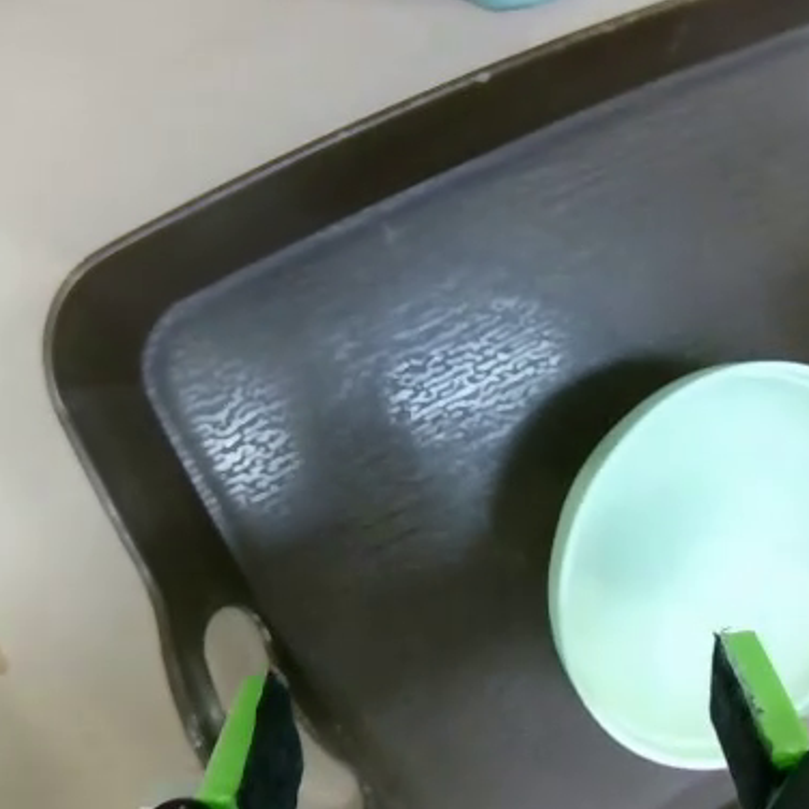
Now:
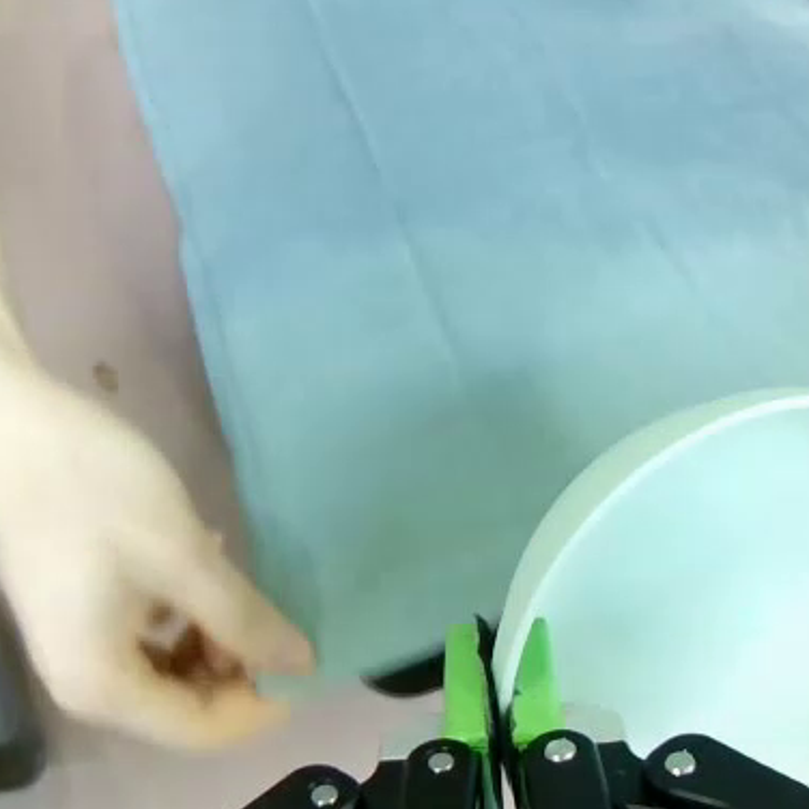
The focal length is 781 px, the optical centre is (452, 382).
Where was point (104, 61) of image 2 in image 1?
out of view
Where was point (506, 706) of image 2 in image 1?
on the gripper
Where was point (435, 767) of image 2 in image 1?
on the gripper
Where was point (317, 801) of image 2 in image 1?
on the gripper
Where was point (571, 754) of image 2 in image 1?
on the gripper
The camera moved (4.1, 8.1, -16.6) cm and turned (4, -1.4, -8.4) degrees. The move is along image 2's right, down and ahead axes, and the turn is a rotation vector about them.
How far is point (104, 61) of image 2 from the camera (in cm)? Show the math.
Same point in image 1: out of view, so can't triangulate
Estimated depth ≈ 35.1 cm
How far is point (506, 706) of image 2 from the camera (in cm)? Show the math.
Same point in image 1: it moves with the camera, so can't triangulate
Estimated depth ≈ 11.9 cm
